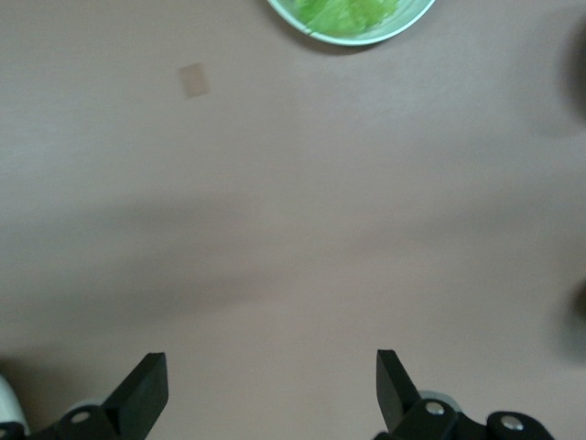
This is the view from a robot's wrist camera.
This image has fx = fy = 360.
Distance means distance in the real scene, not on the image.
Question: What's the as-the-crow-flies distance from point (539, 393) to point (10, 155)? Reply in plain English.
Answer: Measured point to point, point (539, 393) and point (10, 155) are 0.697 m apart.

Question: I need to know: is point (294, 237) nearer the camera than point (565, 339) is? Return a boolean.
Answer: True

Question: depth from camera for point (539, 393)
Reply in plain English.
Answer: Point (539, 393) is at a depth of 0.479 m.

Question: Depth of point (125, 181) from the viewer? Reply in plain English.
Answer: The distance between the lens and point (125, 181) is 0.367 m.

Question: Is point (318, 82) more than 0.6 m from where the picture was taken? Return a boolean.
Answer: False

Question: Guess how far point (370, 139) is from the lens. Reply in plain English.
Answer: Point (370, 139) sits 0.380 m from the camera.

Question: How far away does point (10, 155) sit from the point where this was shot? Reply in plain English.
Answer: The camera sees point (10, 155) at a depth of 0.351 m.

